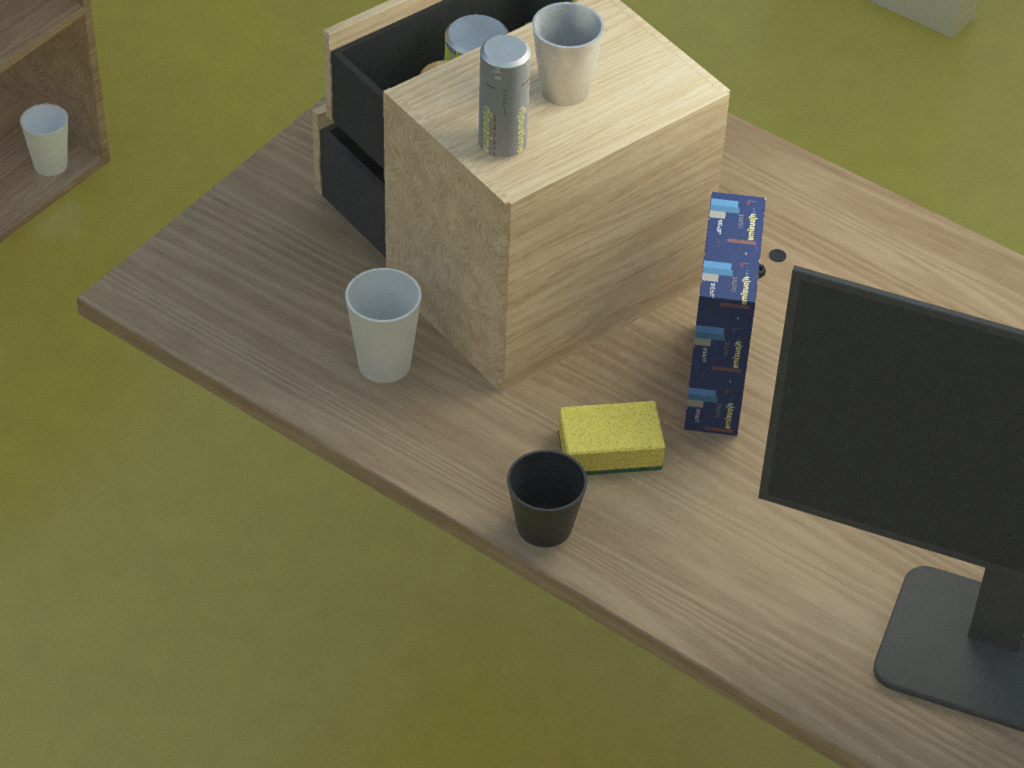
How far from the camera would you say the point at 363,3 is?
4.50m

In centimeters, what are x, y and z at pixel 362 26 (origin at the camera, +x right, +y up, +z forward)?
(-17.2, 41.1, 289.8)

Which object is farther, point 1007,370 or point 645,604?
point 645,604

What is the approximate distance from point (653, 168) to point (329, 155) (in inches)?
17.20

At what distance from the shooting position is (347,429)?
9.325ft

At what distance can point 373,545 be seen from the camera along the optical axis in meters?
3.66

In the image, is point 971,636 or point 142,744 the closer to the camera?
point 971,636

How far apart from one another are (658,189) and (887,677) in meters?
0.61

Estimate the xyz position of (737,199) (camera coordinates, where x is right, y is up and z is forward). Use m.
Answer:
(0.250, 0.205, 2.800)

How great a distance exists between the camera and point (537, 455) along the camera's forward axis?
2726mm

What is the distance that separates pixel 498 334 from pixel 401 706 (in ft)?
2.71

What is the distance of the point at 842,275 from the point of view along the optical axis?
3.03 meters

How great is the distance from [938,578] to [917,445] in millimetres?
288

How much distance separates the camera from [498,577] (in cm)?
362.6

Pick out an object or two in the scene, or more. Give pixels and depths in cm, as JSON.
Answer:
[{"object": "box", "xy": [725, 313], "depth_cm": 271.0}, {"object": "sponge", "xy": [613, 437], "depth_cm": 279.1}]

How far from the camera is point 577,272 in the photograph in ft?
9.29

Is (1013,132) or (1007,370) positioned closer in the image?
(1007,370)

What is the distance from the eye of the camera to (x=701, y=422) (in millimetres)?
2841
